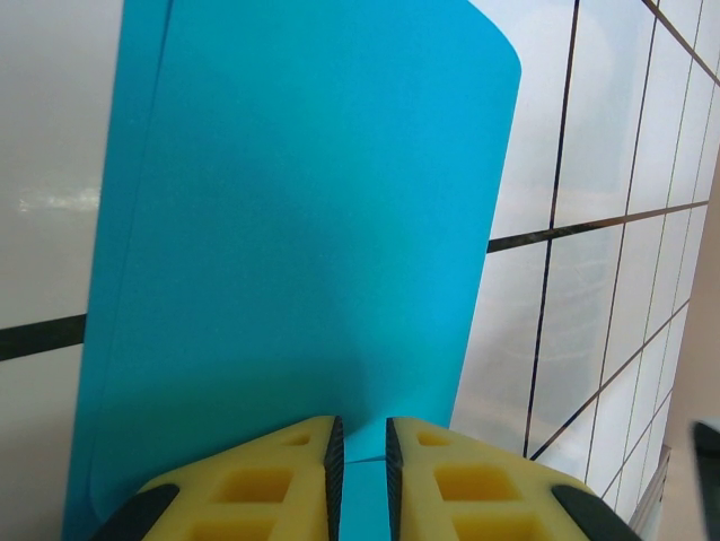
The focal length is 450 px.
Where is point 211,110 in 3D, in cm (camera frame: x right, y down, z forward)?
(-2.2, -2.4, 6.7)

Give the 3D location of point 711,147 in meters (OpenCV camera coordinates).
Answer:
(0.315, -0.110, 0.398)

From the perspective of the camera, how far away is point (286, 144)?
3.07 inches

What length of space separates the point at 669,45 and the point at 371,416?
0.877 ft

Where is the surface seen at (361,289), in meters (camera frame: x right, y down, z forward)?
(0.000, 0.004, 0.097)

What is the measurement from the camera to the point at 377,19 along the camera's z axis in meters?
0.09

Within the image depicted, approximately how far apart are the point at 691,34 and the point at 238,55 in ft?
1.05

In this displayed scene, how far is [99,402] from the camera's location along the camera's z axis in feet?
0.21

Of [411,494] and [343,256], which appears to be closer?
[411,494]

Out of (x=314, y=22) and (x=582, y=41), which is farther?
(x=582, y=41)

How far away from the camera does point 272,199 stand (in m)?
0.08

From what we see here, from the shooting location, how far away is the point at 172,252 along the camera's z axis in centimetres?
6.7

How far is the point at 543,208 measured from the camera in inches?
6.28

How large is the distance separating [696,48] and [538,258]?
0.24 meters

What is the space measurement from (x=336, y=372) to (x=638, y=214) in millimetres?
236

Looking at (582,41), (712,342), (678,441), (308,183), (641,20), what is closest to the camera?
(308,183)

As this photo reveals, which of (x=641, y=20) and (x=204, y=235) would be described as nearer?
(x=204, y=235)

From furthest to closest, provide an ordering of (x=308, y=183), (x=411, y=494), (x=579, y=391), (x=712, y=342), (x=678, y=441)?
(x=678, y=441) > (x=712, y=342) > (x=579, y=391) > (x=308, y=183) > (x=411, y=494)

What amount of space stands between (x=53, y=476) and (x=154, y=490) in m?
0.01

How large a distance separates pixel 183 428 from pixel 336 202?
0.05 meters

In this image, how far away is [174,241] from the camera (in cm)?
6.7

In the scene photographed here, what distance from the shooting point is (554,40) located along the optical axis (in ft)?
0.47

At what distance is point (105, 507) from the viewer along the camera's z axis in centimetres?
6.6
